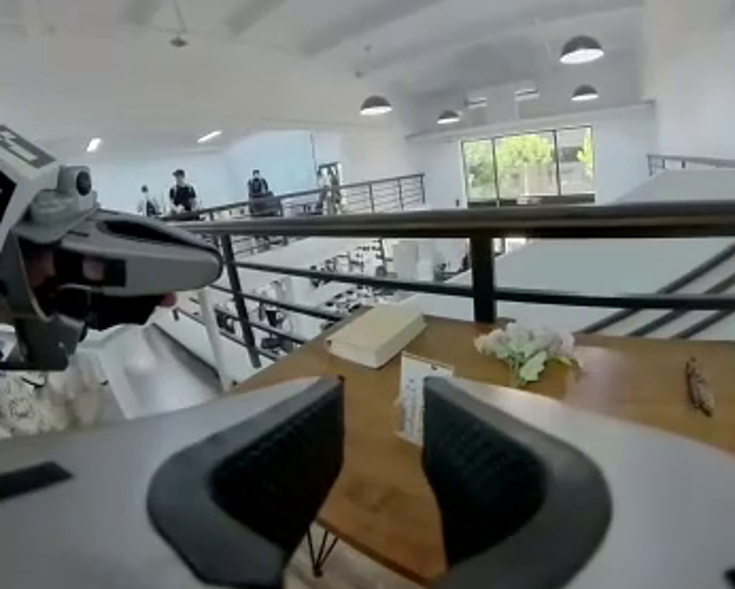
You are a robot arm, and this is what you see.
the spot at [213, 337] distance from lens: 1.779 m
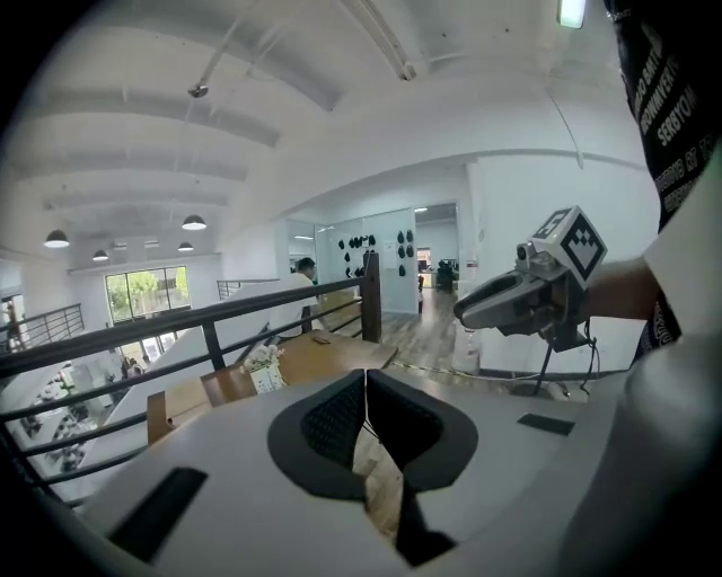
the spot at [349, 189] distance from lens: 2.181 m
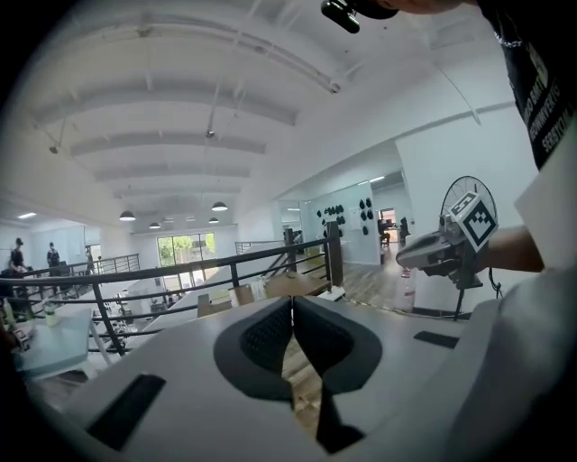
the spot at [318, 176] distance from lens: 2.518 m
